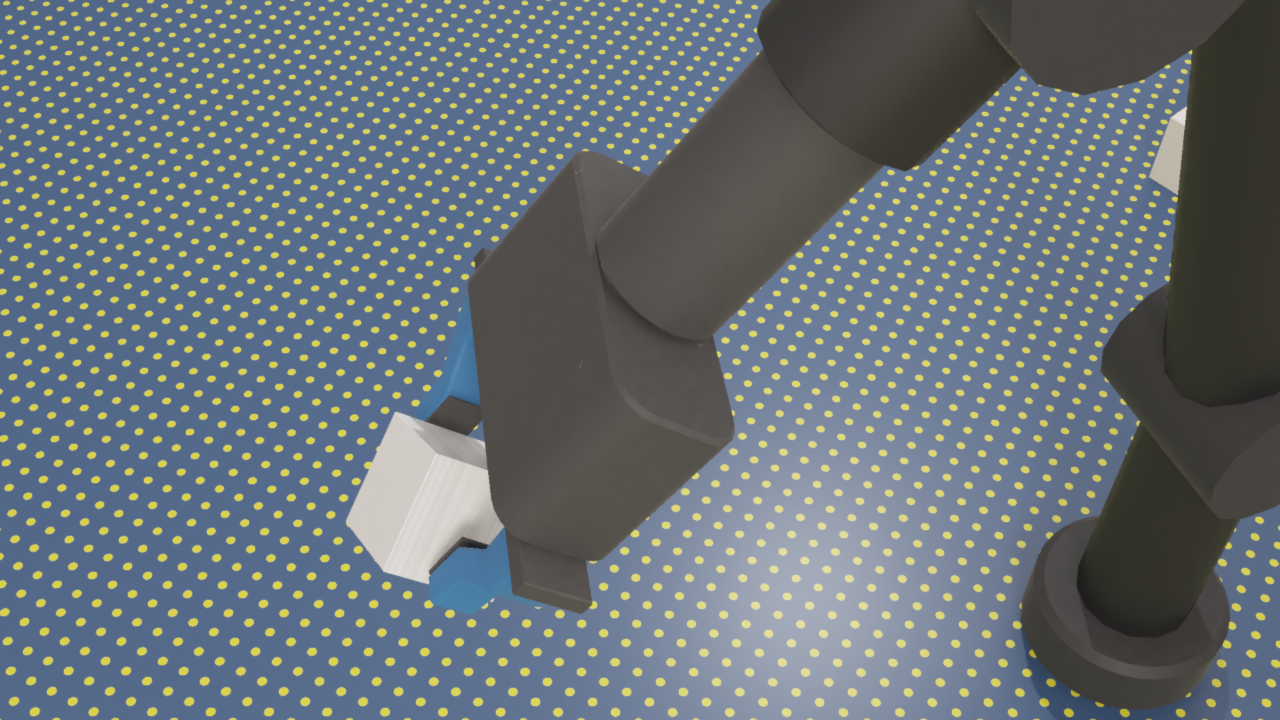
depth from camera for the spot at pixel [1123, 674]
70.4 cm.
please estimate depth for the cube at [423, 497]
44.9 cm.
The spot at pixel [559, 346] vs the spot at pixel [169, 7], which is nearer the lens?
The spot at pixel [559, 346].
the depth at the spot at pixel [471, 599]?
44.5 cm.
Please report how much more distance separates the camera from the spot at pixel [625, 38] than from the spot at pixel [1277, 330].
49.9 cm.
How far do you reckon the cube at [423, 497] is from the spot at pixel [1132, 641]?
39.6 cm.
